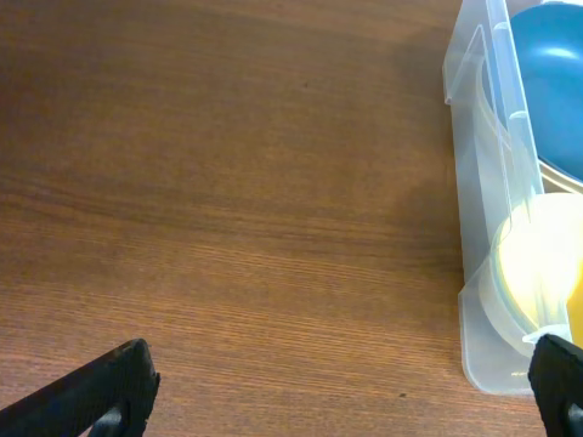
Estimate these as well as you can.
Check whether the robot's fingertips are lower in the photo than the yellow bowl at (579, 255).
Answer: yes
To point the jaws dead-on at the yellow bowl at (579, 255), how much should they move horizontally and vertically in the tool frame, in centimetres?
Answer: 18.2cm right and 8.7cm down
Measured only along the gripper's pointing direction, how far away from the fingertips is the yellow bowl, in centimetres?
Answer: 19.2cm
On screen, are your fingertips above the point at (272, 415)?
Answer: yes
